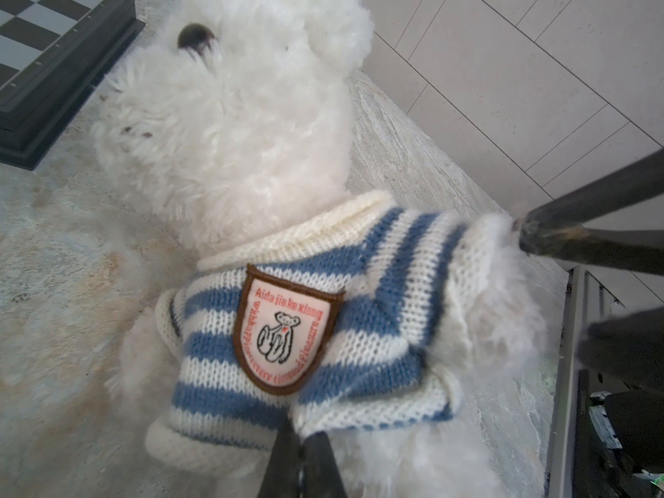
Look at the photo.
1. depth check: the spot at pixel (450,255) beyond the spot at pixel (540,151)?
no
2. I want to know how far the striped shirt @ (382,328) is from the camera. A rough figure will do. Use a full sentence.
From the lens, the striped shirt @ (382,328) is about 0.08 m away.
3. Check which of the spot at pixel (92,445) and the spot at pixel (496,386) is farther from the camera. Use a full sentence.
In this photo, of the spot at pixel (92,445) and the spot at pixel (496,386), the more distant one is the spot at pixel (496,386).
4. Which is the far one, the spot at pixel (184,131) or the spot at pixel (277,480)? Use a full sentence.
Between the spot at pixel (277,480) and the spot at pixel (184,131), the one that lies farther from the camera is the spot at pixel (184,131).
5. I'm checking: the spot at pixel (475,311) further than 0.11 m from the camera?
no
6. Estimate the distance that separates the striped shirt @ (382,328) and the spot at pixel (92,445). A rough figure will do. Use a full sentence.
The estimated distance from the spot at pixel (92,445) to the striped shirt @ (382,328) is 0.15 m.
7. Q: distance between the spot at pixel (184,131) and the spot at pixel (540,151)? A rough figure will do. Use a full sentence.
The direct distance between the spot at pixel (184,131) and the spot at pixel (540,151) works out to 0.61 m.
